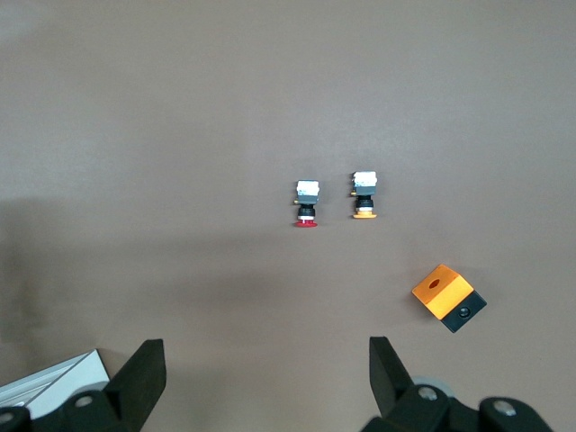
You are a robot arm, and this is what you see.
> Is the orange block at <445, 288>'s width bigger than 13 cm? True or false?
false
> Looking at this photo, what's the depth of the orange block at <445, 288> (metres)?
about 0.535 m
